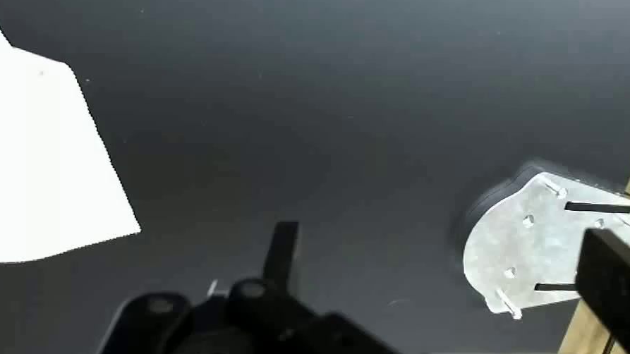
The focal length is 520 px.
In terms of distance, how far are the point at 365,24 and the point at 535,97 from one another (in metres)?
0.209

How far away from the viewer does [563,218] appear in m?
0.586

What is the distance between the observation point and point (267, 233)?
0.545m

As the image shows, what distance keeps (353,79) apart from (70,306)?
36.0cm

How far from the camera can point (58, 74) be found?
443 millimetres

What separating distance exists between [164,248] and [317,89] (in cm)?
22.0

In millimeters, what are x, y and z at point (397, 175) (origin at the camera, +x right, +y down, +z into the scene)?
(88, -2, 547)

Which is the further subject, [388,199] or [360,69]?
[388,199]

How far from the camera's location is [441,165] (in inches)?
21.78

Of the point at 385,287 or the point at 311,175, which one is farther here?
the point at 385,287

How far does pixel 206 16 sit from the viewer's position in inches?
17.66

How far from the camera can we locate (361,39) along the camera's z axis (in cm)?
48.2

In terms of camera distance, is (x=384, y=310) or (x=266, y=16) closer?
(x=266, y=16)

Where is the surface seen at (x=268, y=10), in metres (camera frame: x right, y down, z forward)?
(-0.040, -0.145, 0.457)

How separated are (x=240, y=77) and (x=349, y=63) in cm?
10.3

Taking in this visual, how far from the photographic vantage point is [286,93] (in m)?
0.488

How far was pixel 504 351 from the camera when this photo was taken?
694 millimetres
